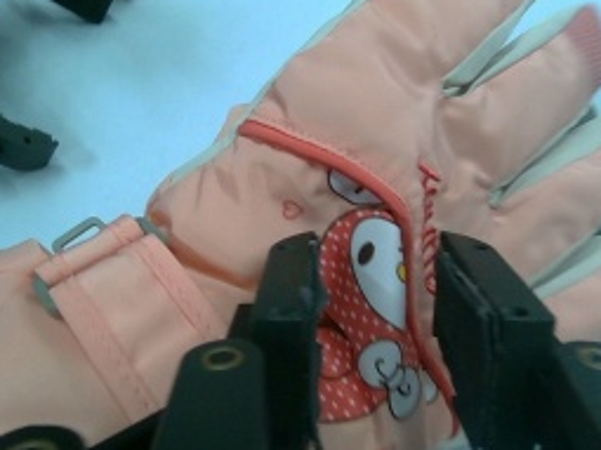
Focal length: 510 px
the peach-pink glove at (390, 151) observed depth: 0.105 metres
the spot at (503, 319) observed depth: 0.070 metres
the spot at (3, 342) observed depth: 0.107 metres
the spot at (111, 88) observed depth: 0.258 metres
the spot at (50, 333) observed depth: 0.096 metres
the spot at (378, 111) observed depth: 0.106 metres
